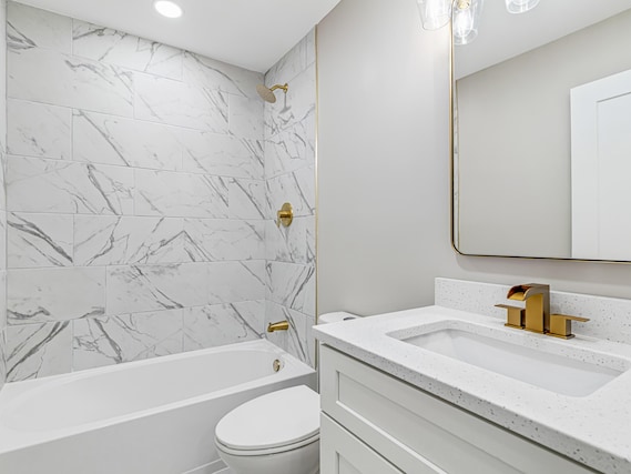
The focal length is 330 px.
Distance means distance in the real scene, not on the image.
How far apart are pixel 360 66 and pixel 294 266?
4.17 feet

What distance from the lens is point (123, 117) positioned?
2.08 metres

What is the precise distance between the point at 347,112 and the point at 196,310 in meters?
1.64

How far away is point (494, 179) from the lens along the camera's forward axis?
3.73 ft

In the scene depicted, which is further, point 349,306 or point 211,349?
point 211,349

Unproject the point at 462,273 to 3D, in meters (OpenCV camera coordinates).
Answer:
(0.53, 0.13, 1.22)

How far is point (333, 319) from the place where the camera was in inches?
67.1

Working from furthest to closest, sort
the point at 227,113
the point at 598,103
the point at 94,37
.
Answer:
1. the point at 227,113
2. the point at 94,37
3. the point at 598,103

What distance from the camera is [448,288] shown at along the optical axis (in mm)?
1233

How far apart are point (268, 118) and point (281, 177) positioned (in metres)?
0.52

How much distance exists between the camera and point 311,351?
2.07 metres

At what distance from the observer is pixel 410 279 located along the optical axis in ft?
4.68

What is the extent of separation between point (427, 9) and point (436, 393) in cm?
131

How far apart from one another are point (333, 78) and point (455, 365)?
1692 mm

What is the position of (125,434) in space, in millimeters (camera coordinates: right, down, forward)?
(-834, 868, 1452)

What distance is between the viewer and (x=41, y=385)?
1.77 meters

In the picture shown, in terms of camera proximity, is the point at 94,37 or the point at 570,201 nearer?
the point at 570,201

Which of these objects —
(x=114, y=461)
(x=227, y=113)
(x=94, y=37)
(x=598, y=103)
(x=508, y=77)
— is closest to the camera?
(x=598, y=103)

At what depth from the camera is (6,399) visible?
1.63 m

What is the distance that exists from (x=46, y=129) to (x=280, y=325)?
1.80 metres

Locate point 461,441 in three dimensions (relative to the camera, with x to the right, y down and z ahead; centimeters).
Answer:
(25, 36, 59)

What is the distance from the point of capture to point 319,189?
2013 mm
